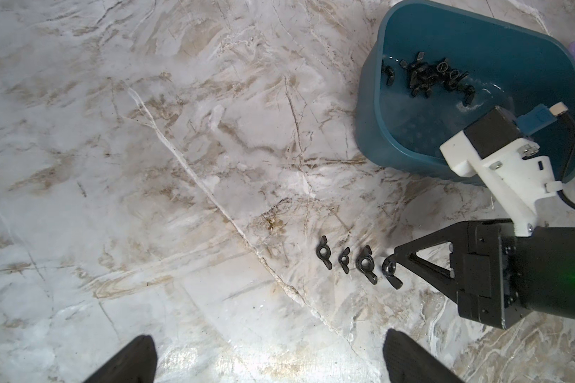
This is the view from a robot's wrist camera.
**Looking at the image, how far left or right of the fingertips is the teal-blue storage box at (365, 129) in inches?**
4.1 inches to the right or so.

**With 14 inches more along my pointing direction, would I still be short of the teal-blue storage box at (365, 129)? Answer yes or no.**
No

